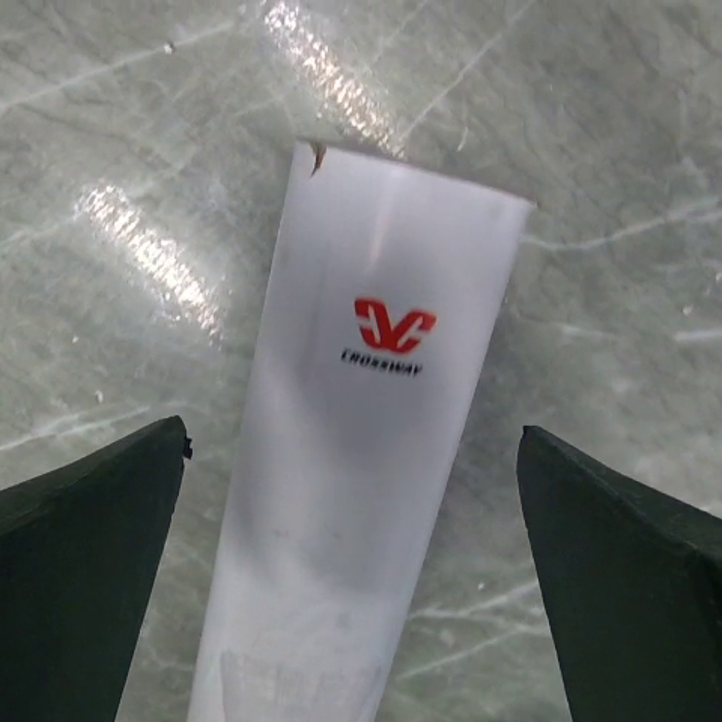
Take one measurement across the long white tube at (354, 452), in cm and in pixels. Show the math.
True size ≈ 6.0 cm
Endpoints: (240, 430), (448, 471)
Apparent size = √((448 - 240)² + (471 - 430)²) = 212 px
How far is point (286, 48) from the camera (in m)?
0.18
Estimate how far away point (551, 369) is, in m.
0.22
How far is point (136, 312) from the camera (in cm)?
20.2
